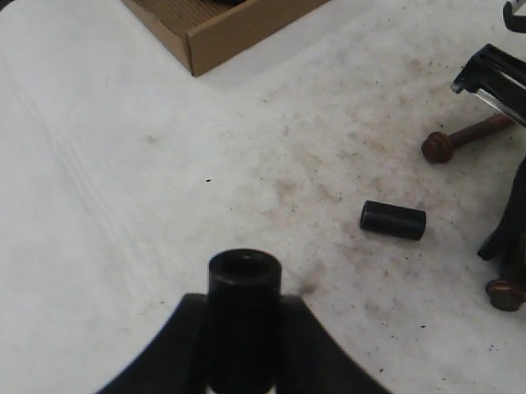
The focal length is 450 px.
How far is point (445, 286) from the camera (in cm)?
25.6
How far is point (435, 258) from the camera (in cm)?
26.4
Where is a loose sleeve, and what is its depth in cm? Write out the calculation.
Position in the image: (392, 220)
Edges: (390, 235), (396, 206)
Span in the image = √((396 - 390)² + (235 - 206)²) = 30 px
Real span ≈ 1.7 cm
Distance = focal length × real span / span in the image = 450 × 1.7 / 30 = 25.5 cm
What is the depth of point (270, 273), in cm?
10.5
